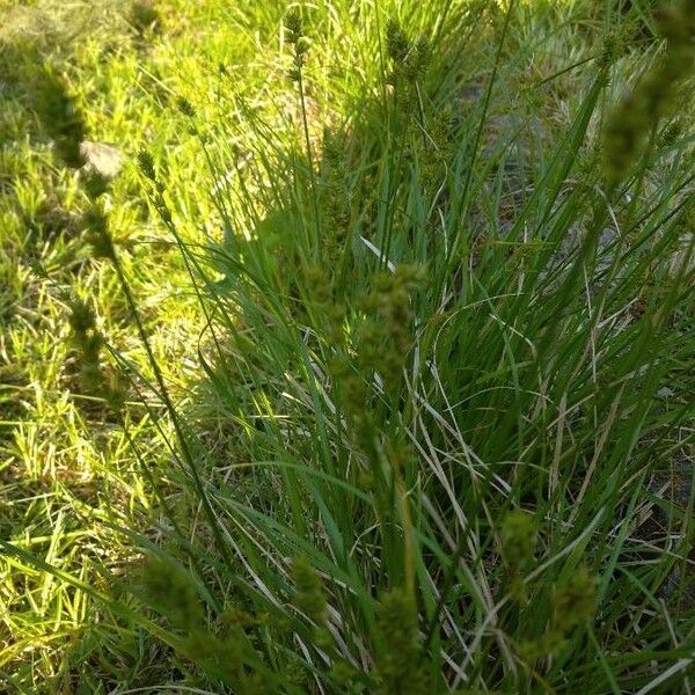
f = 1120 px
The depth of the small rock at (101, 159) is 1.68 meters.
